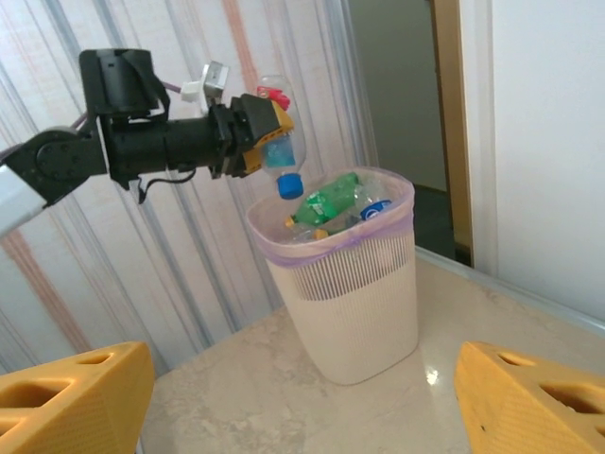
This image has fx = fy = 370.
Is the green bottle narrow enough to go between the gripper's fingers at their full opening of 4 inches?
Yes.
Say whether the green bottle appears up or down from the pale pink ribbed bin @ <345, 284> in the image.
Up.
